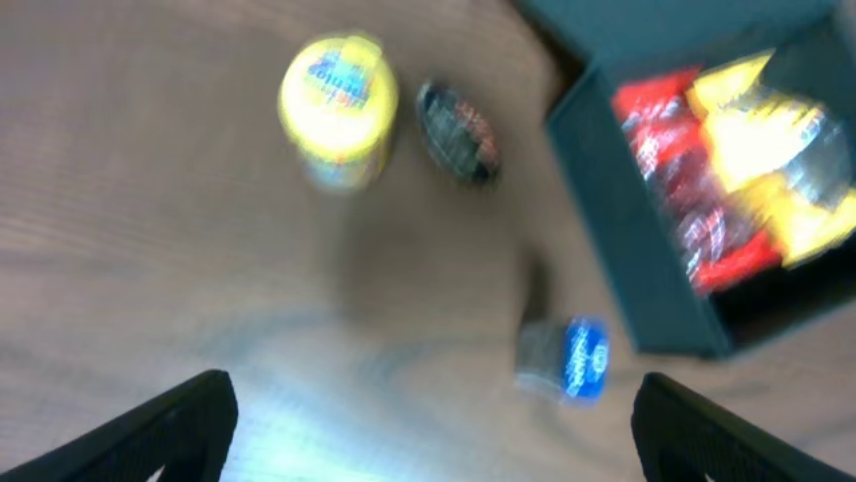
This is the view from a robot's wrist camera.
To reach the lid at column 337, row 91, does the container at column 634, row 39 need to go left or right, judging by the image?

left

Is the lid at column 337, row 91 narrow enough to fit between gripper fingers opened all the way to 4 cm? Yes or no?

no

